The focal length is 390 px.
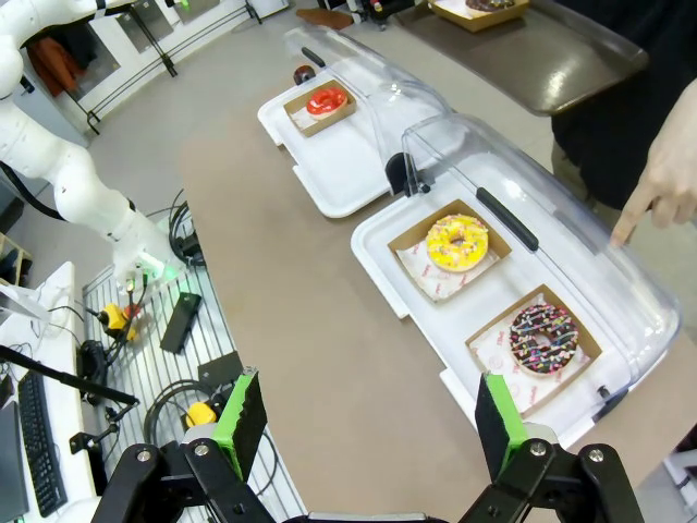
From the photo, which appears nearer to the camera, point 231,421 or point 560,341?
point 231,421

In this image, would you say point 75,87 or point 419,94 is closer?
point 419,94

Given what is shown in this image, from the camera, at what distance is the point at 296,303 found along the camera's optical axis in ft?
2.12

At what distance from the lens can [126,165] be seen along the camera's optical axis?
2.67 metres

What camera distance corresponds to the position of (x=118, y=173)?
264.8 cm

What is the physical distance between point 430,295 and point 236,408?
46.8cm

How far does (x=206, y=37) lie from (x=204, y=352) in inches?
149.15

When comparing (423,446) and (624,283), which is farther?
(423,446)

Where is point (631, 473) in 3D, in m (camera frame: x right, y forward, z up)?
(0.368, 0.372, -0.266)

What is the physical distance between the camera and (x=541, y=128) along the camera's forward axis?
69.86 inches

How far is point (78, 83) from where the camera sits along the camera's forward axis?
2985 mm

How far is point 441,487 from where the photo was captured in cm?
44.8

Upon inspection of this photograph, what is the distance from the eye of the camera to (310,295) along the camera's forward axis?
25.35 inches

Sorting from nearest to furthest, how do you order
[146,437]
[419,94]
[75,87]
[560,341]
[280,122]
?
[560,341] → [419,94] → [146,437] → [280,122] → [75,87]

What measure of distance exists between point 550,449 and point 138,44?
4.30 m

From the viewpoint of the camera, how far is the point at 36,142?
591 mm

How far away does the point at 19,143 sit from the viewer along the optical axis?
551 mm

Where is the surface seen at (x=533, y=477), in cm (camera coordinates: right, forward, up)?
(4.5, 8.1, -5.1)

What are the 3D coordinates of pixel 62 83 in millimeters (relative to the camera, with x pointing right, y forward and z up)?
(-2706, 2727, 1756)

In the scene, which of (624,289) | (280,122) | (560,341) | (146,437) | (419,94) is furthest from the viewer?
(280,122)

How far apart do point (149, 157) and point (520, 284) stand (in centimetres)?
281.1

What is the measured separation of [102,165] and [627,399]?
3.61 metres

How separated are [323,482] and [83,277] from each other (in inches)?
97.57
